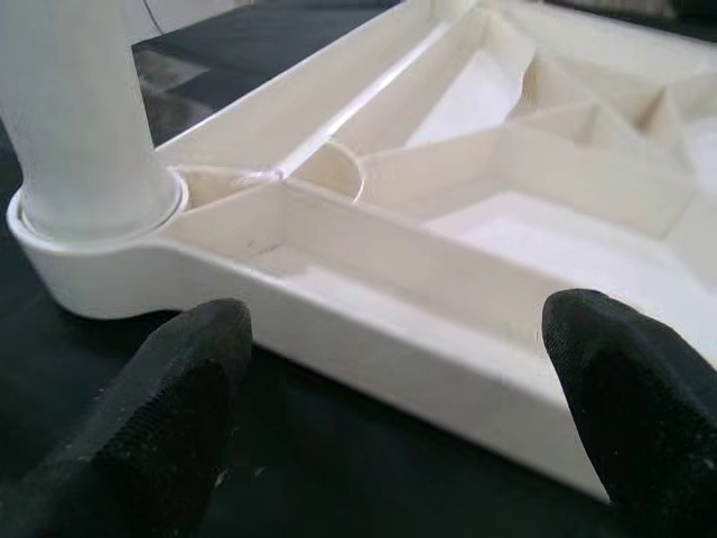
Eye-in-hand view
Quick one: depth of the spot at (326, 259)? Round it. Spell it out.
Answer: Seventeen centimetres.
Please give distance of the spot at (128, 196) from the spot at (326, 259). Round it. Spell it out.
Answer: Seven centimetres.
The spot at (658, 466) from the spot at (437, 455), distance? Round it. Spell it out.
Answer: Seven centimetres.
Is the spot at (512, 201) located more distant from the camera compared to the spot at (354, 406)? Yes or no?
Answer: Yes.
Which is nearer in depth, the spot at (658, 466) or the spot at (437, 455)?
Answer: The spot at (658, 466).
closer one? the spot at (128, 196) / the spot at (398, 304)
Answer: The spot at (128, 196).
